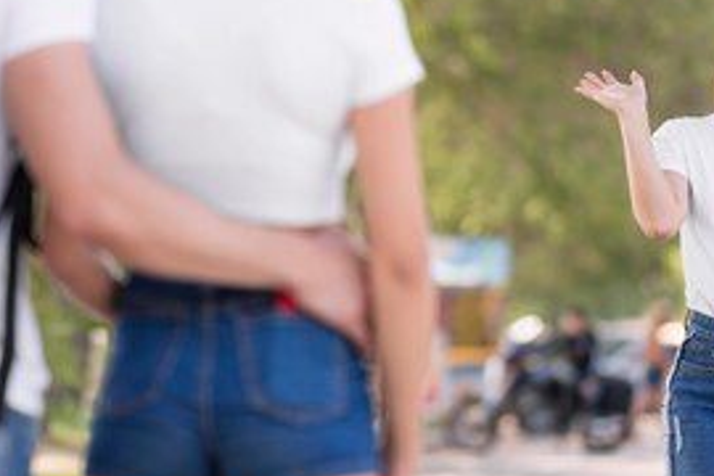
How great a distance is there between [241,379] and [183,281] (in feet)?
0.45

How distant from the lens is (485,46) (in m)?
59.5

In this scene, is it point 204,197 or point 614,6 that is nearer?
point 204,197

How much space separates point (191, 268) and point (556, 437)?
177 ft

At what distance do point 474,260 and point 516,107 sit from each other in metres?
15.8

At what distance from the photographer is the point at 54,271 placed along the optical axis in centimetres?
621

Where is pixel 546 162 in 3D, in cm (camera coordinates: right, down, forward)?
(240, -96, 6305)

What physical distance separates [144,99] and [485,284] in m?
72.8

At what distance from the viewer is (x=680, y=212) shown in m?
10.5

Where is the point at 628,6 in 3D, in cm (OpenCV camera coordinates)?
(330, -282, 6059)

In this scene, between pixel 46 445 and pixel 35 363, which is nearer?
pixel 35 363

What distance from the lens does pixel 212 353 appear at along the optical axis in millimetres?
6007

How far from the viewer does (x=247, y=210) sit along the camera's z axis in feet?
19.8

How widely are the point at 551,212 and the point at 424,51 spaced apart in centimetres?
1719

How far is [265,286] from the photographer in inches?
235

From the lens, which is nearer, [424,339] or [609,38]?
[424,339]

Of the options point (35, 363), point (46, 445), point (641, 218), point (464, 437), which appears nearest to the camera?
point (35, 363)

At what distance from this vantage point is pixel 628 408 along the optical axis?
56.8 meters

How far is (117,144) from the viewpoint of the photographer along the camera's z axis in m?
5.81

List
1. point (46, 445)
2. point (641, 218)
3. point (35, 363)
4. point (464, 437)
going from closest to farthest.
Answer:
point (35, 363), point (641, 218), point (46, 445), point (464, 437)

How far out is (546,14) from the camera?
59.8 meters

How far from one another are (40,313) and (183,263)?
103 ft

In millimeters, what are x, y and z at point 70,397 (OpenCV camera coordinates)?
(-2892, 1613, 50060)
